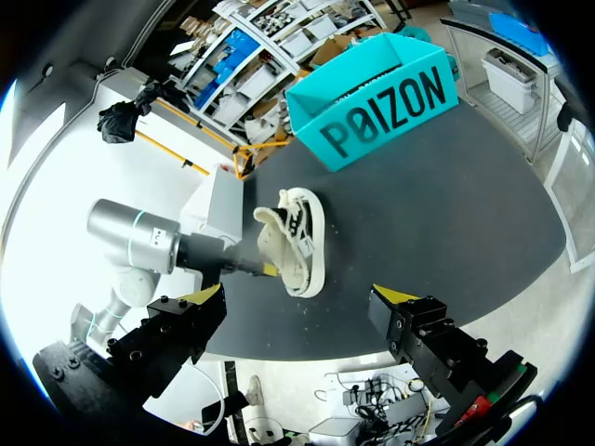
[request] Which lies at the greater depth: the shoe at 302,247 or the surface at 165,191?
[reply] Probably the surface at 165,191.
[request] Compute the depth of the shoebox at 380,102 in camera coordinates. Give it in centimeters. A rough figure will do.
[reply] 32 cm from the camera.
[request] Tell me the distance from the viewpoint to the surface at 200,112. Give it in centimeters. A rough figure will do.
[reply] Maybe 195 cm.
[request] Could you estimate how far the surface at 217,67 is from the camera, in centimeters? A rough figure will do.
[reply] I'd say 150 cm.
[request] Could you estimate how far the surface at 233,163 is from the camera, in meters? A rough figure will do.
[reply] It's roughly 2.40 m from the lens.
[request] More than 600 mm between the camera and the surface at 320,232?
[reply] No.
